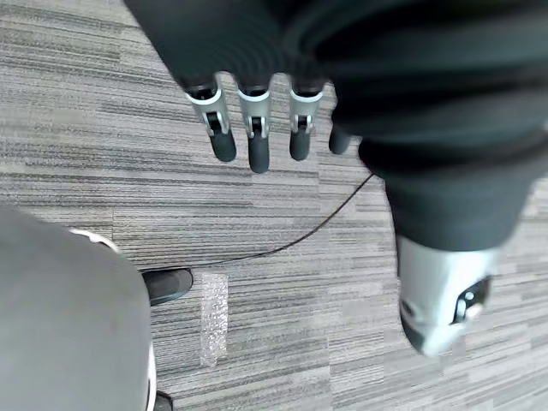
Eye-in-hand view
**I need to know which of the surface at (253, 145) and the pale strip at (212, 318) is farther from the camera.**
the pale strip at (212, 318)

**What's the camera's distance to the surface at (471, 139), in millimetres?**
64 millimetres

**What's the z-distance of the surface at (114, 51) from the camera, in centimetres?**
59.3 centimetres

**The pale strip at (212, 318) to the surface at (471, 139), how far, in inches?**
24.0 inches

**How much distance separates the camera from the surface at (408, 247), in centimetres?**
10.0 centimetres

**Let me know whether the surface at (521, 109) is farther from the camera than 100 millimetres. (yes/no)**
no

